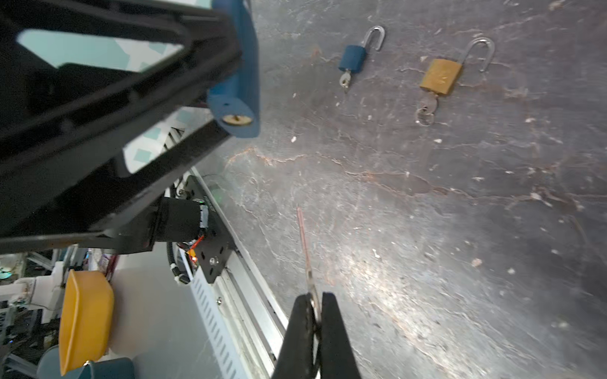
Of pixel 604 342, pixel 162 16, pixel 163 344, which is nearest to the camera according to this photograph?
pixel 162 16

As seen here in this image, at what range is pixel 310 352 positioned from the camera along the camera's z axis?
7.0cm

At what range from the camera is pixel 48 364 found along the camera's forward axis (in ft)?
3.729

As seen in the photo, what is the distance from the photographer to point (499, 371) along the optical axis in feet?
0.514

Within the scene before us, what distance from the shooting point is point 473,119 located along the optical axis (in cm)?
18.2

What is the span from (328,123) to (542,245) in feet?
0.674

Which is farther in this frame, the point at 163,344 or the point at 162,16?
the point at 163,344

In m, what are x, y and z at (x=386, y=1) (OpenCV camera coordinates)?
(0.089, -0.189, 0.251)

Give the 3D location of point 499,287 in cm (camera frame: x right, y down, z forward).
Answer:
(12.8, 5.9, 16.1)

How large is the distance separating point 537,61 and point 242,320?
0.373 m

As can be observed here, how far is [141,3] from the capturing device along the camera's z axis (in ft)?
0.229

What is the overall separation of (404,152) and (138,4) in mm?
201

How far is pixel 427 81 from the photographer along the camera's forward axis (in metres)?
0.200

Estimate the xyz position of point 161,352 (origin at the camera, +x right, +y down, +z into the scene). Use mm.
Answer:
(-235, 253, 454)

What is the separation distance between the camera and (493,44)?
17.8cm

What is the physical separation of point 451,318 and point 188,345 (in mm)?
378

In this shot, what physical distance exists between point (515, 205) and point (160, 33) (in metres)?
0.208

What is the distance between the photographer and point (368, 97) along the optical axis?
9.85 inches

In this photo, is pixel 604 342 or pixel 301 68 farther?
pixel 301 68

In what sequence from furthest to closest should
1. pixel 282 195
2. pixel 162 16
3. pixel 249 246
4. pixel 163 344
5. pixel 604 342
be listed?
pixel 163 344 > pixel 249 246 > pixel 282 195 > pixel 604 342 > pixel 162 16

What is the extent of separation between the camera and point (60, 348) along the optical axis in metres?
0.640

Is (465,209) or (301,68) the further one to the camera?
(301,68)

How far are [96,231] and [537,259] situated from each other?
0.760ft
